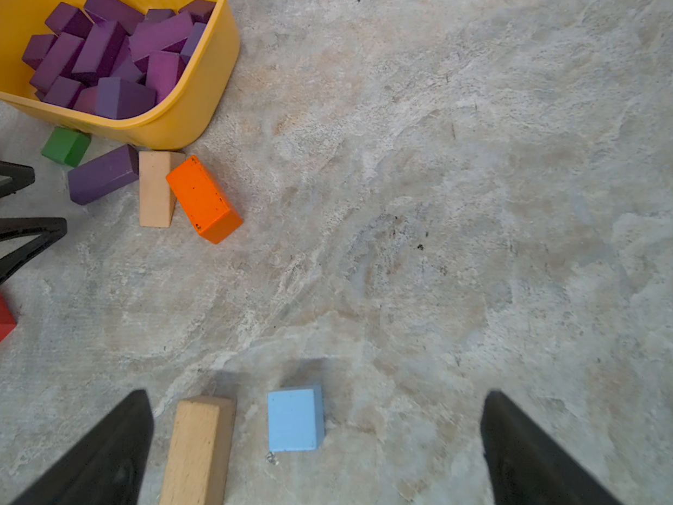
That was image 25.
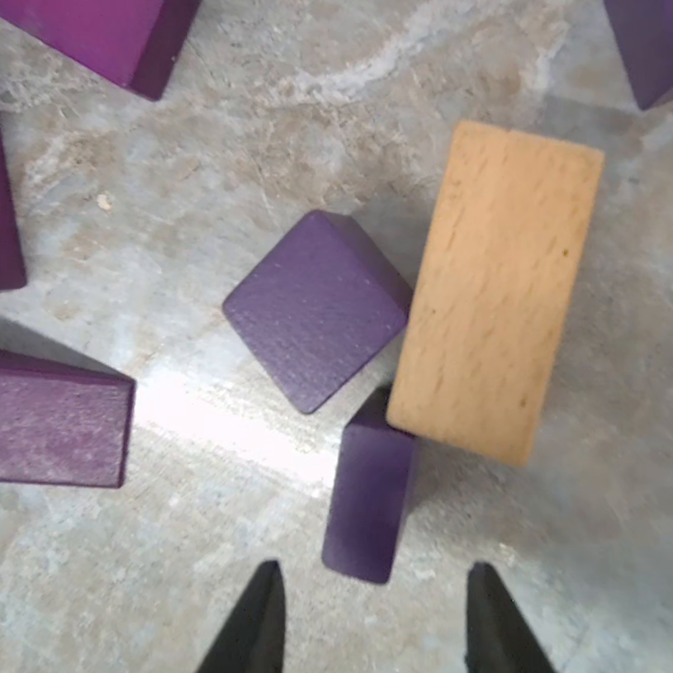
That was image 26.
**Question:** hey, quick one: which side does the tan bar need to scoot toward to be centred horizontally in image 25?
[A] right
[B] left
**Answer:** [A] right

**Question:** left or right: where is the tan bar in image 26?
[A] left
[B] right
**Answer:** [B] right

